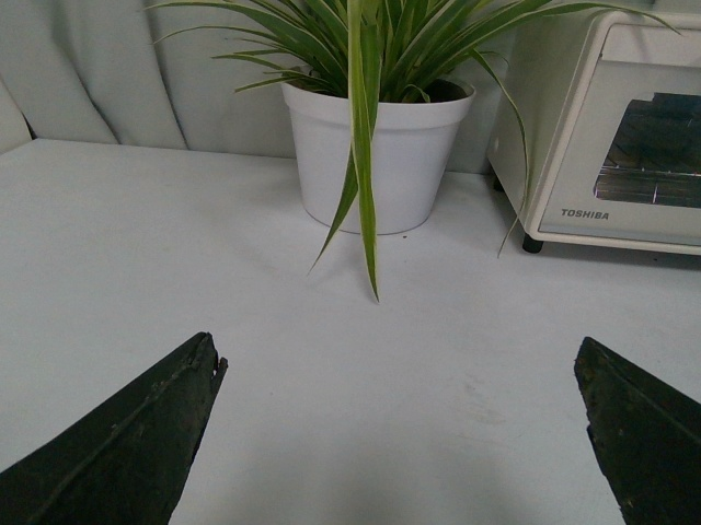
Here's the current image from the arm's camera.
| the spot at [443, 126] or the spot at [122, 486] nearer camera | spot at [122, 486] |
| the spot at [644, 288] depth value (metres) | 0.377 |
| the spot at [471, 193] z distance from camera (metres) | 0.532 |
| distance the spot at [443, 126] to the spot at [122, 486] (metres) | 0.349 |
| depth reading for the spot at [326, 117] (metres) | 0.354 |
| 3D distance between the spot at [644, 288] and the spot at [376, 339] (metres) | 0.251 |
